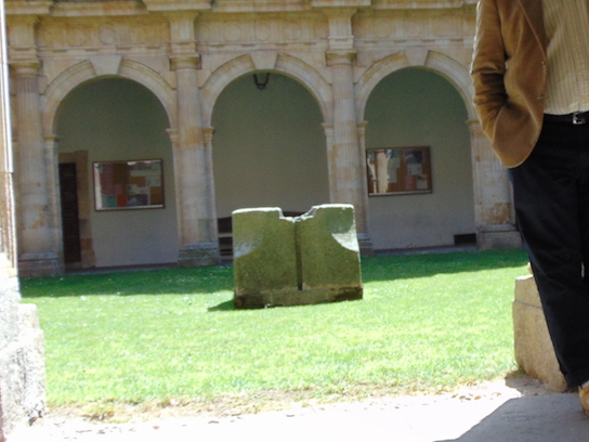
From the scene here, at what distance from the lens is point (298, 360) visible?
199 inches

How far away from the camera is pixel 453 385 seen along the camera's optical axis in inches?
154

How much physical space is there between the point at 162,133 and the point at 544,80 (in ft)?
59.9

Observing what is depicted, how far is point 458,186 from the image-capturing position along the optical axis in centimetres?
2094

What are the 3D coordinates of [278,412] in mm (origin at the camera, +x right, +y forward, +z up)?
(-54, 3654, -714)

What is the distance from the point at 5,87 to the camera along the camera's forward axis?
3.89m

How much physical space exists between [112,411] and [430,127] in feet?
57.6

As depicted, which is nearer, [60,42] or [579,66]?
[579,66]

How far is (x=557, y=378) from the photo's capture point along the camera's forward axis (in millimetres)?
3551

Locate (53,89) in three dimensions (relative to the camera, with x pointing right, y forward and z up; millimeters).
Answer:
(-4172, 17737, 2312)

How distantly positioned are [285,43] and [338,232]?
886 cm

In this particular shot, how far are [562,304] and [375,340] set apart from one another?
2.76 m

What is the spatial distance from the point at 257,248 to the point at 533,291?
18.5ft

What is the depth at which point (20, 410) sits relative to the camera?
3.65m

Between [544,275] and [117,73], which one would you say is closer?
[544,275]

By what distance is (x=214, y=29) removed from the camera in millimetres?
17721

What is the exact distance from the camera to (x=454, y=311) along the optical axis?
23.4 feet

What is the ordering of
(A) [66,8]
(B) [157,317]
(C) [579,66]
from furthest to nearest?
(A) [66,8]
(B) [157,317]
(C) [579,66]

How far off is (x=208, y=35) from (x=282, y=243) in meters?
9.19

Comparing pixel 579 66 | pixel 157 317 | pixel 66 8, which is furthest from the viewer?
pixel 66 8

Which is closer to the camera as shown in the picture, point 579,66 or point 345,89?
point 579,66

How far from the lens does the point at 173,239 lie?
2074 cm

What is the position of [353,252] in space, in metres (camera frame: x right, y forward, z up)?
(0.59, 9.50, -0.31)
